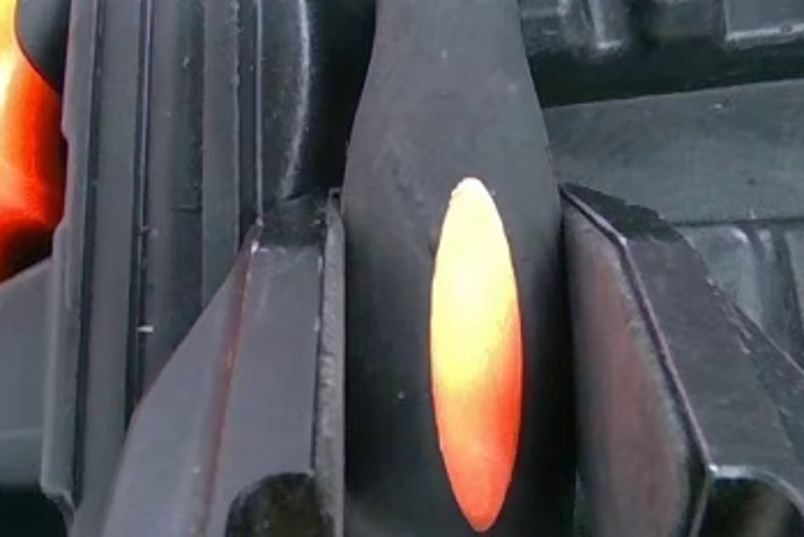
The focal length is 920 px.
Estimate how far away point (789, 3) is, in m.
0.105
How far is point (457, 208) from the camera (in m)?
0.081
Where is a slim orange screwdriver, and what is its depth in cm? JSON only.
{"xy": [457, 307], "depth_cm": 7.8}
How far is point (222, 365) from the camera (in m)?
0.067
